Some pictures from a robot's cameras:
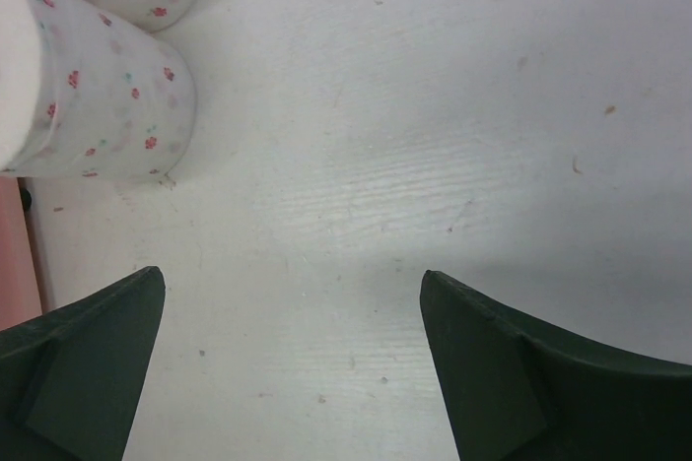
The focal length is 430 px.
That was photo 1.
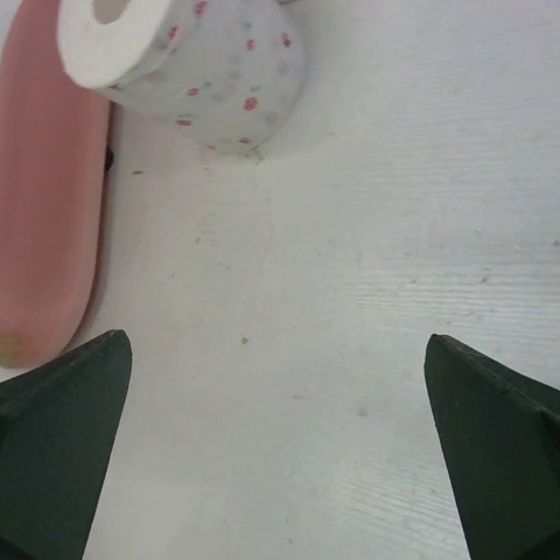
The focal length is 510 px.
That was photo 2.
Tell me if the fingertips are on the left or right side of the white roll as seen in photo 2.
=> right
